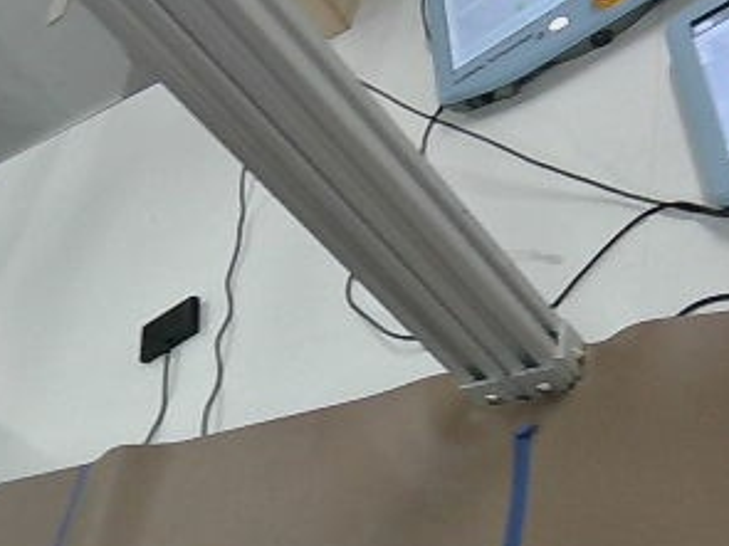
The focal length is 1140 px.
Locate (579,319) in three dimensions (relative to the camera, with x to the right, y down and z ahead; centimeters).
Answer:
(15.1, 3.3, 80.9)

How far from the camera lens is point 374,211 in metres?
0.538

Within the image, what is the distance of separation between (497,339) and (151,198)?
80.8cm

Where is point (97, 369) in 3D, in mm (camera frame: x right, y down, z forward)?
(-279, 101, 1179)

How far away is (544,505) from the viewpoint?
59.3cm

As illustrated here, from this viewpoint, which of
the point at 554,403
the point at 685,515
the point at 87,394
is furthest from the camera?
the point at 87,394

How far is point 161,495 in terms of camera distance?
796 mm

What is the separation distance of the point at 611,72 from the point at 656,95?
61 millimetres

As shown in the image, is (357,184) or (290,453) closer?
(357,184)

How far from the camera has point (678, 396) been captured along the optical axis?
0.585 metres

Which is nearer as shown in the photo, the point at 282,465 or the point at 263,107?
the point at 263,107

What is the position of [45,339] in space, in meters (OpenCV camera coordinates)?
(-0.364, 0.076, 1.287)

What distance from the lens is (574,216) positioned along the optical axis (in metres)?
0.877

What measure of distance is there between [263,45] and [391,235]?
0.394ft

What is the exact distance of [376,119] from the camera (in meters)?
0.518

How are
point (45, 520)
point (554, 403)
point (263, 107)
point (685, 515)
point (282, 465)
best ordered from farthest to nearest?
point (45, 520), point (282, 465), point (554, 403), point (685, 515), point (263, 107)

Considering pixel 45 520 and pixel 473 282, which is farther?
pixel 45 520

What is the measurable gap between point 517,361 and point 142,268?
717mm

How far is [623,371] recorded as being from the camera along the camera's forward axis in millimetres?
615

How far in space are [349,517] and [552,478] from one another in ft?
0.443

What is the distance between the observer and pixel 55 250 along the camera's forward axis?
1.415m

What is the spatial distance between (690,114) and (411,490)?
13.88 inches

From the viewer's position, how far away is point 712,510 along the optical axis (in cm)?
53.4
